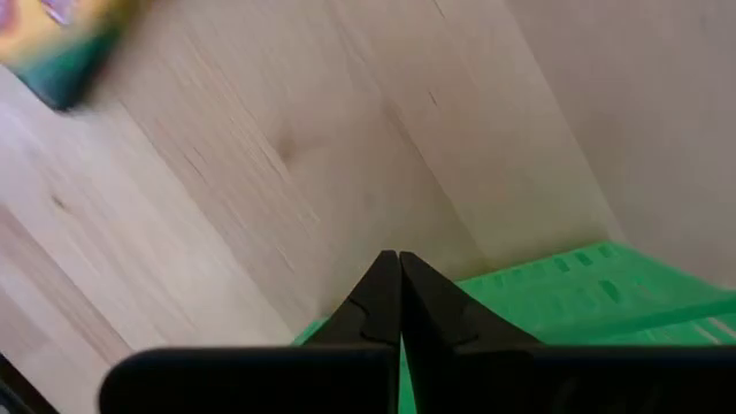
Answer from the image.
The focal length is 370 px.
Q1. i need the depth for pixel [703, 245]
(Unit: cm) Number only.
A1. 12.3

Q2. Which is the more faraway one, pixel [327, 73] or pixel [90, 353]?
A2. pixel [90, 353]

Q3. How far away from the viewer does pixel [101, 266] sit, in cm? Number only.
A3. 18.1

Q4. How far off is pixel [22, 152] from whoever took this picture, in cm? Number only.
A4. 16.8

Q5. Which is closer to the camera if you compare pixel [28, 234] and pixel [691, 60]?
A5. pixel [691, 60]

Q6. Calculate the distance from pixel [28, 234] to pixel [327, 73]. (Unit: cm) Number only.
A6. 17.4

